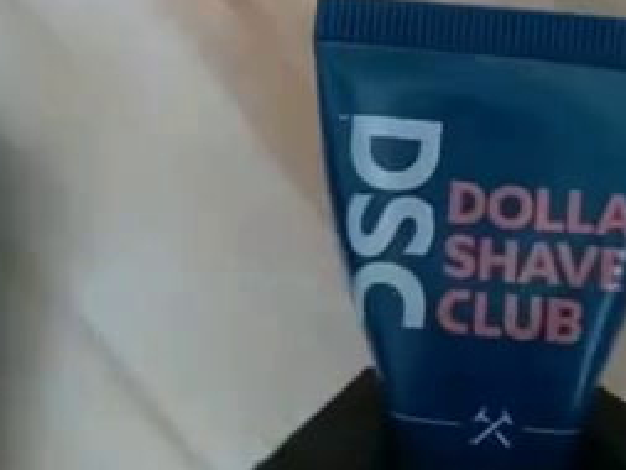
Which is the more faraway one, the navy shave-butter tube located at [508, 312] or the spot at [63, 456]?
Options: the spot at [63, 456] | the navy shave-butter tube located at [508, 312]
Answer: the spot at [63, 456]
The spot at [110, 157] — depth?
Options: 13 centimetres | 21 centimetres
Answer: 13 centimetres
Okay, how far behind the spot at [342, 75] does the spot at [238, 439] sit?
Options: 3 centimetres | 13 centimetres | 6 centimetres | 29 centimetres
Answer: 6 centimetres
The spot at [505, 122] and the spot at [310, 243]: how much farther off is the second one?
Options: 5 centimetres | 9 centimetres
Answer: 5 centimetres
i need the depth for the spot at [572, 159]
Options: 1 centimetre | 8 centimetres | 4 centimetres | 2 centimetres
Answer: 8 centimetres
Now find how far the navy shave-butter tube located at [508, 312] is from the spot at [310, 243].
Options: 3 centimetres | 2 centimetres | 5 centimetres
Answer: 5 centimetres
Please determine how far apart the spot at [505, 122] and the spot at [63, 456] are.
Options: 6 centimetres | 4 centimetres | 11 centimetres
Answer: 11 centimetres
